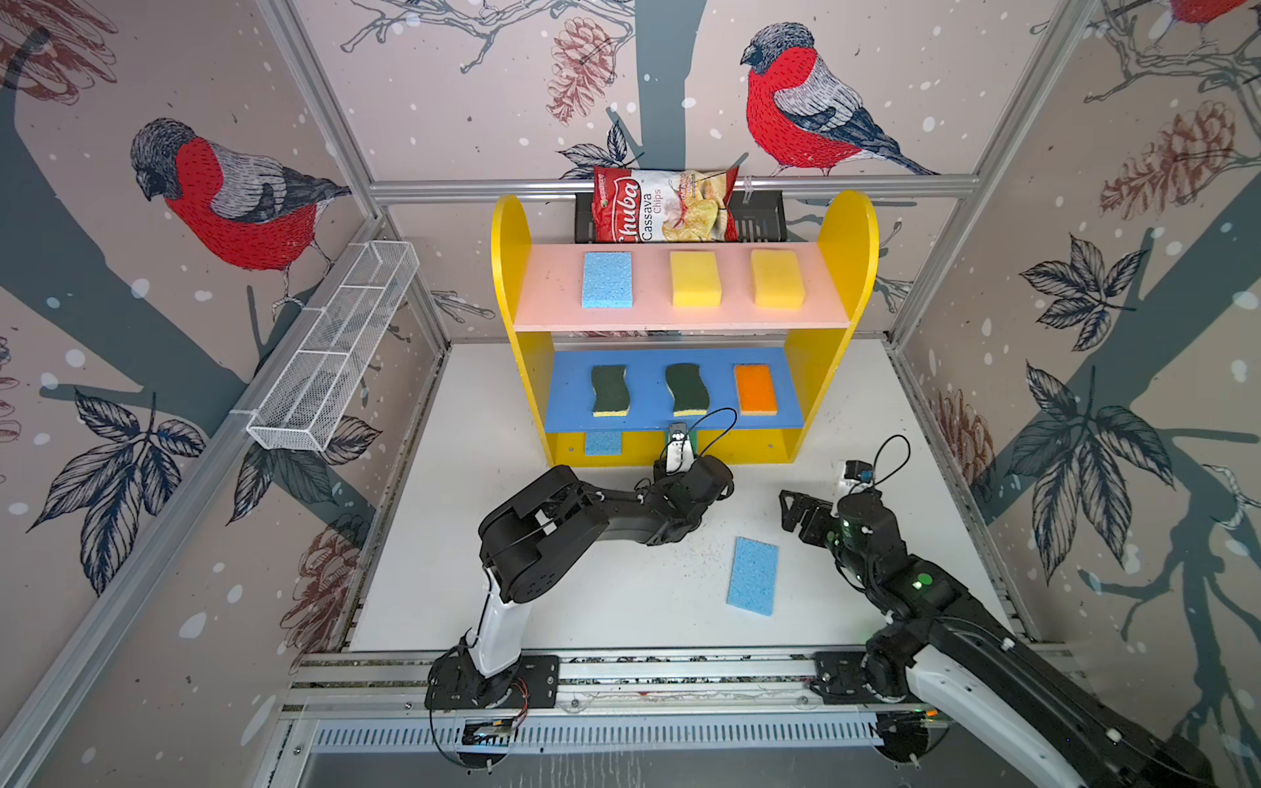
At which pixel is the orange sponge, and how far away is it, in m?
(756, 385), 0.933 m
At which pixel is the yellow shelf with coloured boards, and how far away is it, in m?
(612, 346), 1.261 m
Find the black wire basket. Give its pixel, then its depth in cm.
(758, 211), 95.6 cm
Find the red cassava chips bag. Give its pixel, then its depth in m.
(630, 205), 0.889 m
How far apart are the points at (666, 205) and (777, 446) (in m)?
0.540
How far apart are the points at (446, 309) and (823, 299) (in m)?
0.910
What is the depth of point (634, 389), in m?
0.940
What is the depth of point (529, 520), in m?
0.517
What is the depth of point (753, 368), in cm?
96.0
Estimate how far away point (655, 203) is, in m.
0.883
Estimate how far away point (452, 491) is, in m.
0.966
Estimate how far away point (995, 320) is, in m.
0.925
